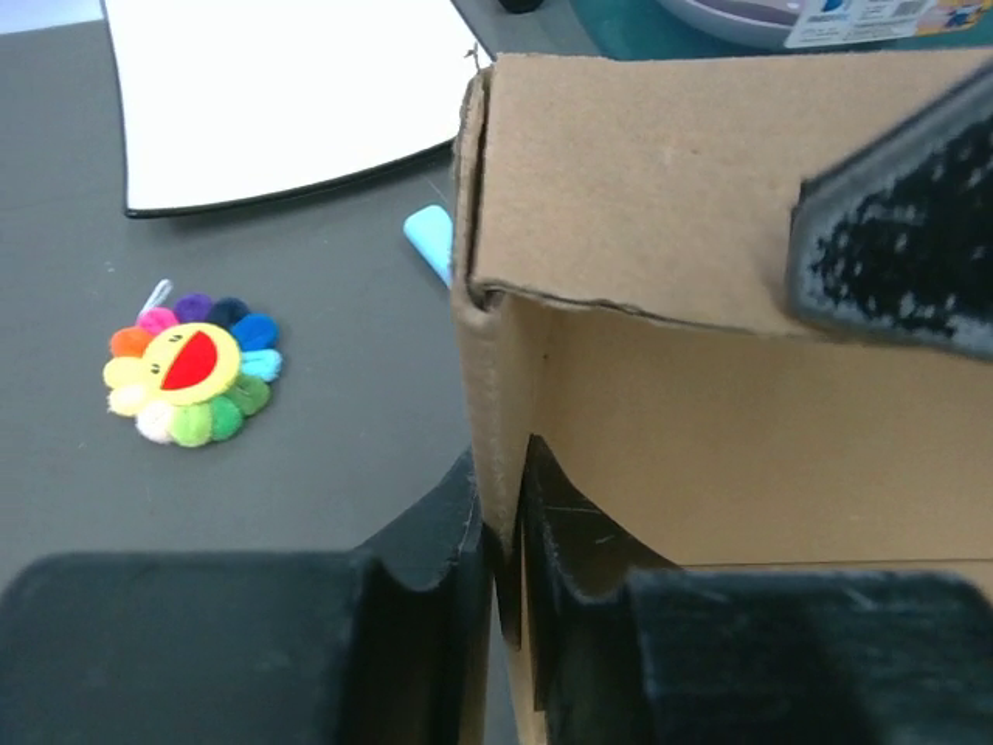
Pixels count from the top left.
Q1. Trimming one side off the image so that the smiling sunflower toy is cut out, which side goes, the right or left?
A1. left

Q2. Would cropping away the right half of this picture keep the smiling sunflower toy in view?
A2. yes

Q3. Which side of the image is free of the cardboard near (742, 438), left or right?
A3. left

